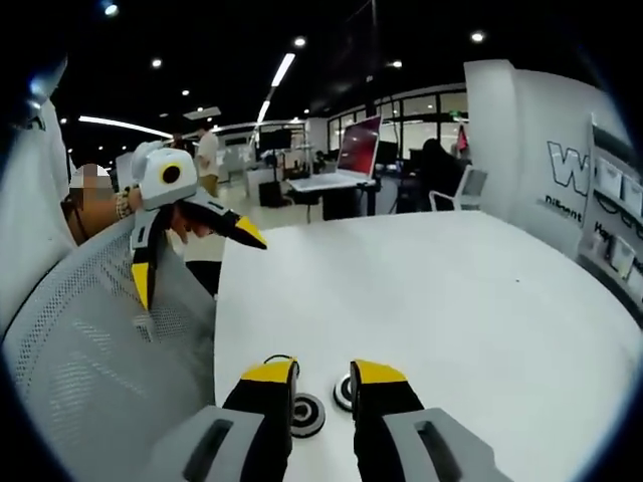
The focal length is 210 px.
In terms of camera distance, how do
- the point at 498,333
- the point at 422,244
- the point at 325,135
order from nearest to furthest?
1. the point at 498,333
2. the point at 422,244
3. the point at 325,135

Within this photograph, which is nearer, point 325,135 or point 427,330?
point 427,330

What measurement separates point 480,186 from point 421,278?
1820 millimetres

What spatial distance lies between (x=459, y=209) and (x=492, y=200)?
16.41 inches

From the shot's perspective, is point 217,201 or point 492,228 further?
point 492,228

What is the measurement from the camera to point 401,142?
3.199 meters

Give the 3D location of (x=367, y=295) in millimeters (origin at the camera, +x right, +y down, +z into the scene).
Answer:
(67, 62, 321)

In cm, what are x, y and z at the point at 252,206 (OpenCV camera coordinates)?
(-123.5, -85.3, 347.0)

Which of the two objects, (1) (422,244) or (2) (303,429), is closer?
(2) (303,429)

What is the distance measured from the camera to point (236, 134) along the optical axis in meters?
4.226

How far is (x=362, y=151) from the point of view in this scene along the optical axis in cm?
67.8

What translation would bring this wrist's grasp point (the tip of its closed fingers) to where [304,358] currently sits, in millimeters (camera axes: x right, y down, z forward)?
(-25, 55, 94)

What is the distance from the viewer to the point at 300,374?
0.658ft

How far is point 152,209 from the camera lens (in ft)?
0.616

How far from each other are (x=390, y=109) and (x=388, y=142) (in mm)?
1570

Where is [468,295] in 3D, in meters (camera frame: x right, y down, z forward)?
(0.251, 0.070, 0.302)

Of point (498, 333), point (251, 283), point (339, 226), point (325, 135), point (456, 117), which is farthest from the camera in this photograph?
point (325, 135)

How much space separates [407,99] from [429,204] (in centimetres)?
248.6

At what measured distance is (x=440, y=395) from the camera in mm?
161

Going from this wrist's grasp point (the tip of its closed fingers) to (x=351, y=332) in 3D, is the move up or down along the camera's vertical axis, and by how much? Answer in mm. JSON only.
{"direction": "down", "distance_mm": 36}

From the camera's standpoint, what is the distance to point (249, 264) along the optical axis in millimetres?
410

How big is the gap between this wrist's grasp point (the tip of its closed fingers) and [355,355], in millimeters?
115

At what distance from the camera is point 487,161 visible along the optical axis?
1.414m

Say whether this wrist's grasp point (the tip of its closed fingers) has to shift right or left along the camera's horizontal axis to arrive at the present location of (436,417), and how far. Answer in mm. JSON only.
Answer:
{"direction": "right", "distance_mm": 32}

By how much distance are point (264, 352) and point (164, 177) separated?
0.237m

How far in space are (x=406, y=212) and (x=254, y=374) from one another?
6.909ft

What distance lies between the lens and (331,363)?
0.215 meters
